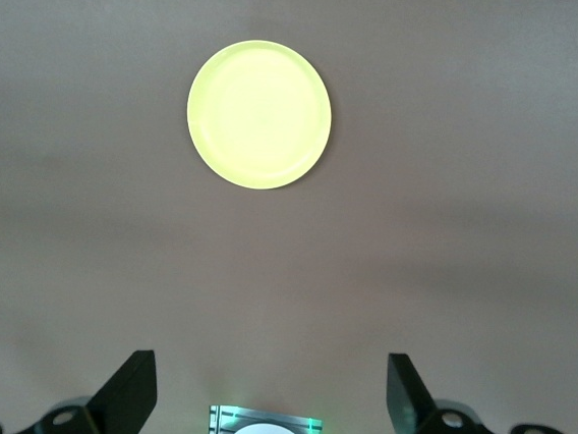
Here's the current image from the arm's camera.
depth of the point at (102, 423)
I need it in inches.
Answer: Close to 4.5in.
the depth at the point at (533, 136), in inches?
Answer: Its depth is about 19.5in.
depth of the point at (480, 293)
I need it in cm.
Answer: Close to 56.5cm.
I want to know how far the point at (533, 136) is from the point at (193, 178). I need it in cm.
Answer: My estimate is 45.6cm.
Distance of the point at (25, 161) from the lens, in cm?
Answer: 57.1cm or so.
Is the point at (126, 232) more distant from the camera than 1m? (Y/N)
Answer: N
